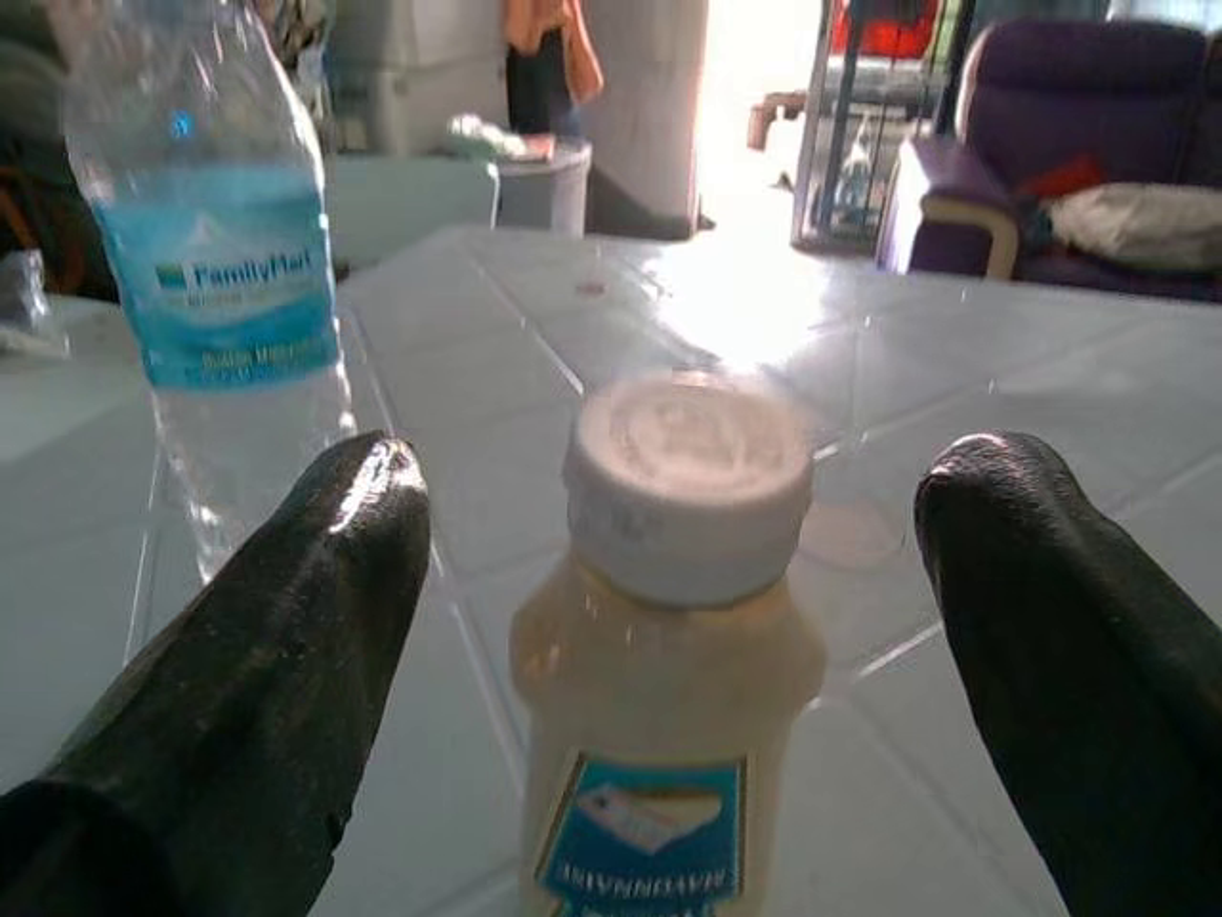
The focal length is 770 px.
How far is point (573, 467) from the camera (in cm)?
9.9
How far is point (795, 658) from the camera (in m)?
0.111
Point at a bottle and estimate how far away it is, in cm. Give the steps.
Pixel: (193, 144)
Edges: (123, 301), (327, 236)
Apparent span = sqrt((327 - 123)^2 + (301 - 236)^2) = 214 px
Actual span: about 5.5 cm
Depth = focal length * actual span / apparent span = 770 * 5.5 / 214 = 19.8 cm
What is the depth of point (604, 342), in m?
0.489
